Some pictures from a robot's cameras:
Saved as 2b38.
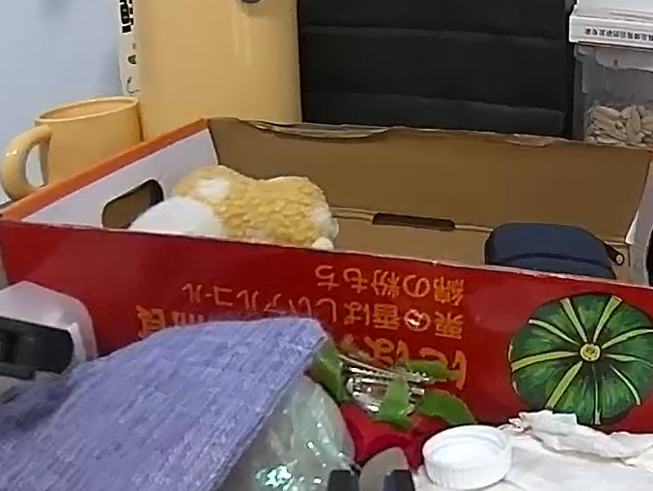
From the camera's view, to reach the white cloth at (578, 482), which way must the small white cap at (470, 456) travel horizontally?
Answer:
right
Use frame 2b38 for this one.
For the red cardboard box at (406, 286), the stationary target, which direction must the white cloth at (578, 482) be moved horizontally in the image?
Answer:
left
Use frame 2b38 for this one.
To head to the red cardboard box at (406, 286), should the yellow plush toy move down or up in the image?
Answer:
down
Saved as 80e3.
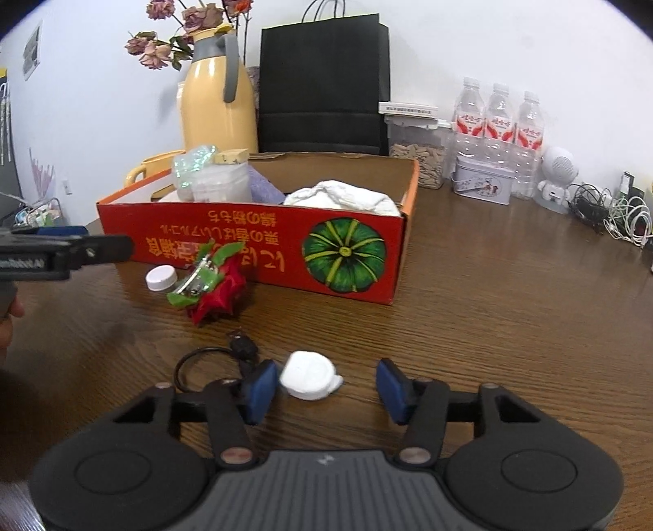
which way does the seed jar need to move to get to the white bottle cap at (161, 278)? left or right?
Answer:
left
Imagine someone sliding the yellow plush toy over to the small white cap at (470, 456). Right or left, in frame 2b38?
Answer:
right
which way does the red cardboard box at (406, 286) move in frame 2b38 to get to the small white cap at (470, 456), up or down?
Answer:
down
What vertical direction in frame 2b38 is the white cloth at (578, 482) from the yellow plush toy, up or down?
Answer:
down
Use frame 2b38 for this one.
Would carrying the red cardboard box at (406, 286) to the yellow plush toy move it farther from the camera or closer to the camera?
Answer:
farther
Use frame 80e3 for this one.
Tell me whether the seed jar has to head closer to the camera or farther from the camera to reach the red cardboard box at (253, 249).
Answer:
closer
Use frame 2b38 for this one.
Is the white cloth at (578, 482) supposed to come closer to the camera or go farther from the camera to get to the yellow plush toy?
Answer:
farther
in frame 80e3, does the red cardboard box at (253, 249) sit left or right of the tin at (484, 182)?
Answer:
left
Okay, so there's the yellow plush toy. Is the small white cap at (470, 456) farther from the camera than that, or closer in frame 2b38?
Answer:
closer
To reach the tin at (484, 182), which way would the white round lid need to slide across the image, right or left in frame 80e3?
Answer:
right
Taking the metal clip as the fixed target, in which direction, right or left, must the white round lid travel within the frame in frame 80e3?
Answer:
left
